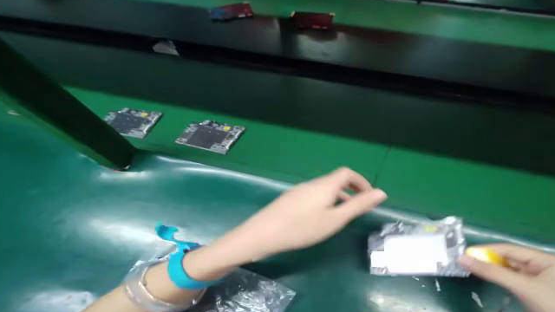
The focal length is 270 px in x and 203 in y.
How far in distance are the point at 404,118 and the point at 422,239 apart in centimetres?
28.0

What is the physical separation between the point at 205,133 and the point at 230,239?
309 millimetres

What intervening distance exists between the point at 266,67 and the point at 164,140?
0.261 m

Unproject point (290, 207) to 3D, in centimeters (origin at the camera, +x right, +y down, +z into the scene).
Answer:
(1.1, 5.6, 22.3)

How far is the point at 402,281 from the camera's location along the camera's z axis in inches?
10.23

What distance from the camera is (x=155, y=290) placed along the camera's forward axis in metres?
0.215

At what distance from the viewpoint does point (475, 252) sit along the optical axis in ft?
0.714

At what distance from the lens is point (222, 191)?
0.385 meters

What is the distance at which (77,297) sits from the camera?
316 millimetres

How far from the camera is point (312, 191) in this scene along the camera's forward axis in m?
0.240

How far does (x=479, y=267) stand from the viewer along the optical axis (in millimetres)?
191

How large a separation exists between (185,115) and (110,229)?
0.274 m

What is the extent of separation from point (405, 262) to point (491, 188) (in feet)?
0.726

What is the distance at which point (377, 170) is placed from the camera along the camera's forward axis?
15.21 inches

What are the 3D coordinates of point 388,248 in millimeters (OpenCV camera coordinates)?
(116, 125, 251)

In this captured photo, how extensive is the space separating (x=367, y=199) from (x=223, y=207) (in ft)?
0.681

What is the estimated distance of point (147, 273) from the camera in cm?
23.0

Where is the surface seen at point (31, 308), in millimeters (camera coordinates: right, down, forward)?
(-306, 248, 316)
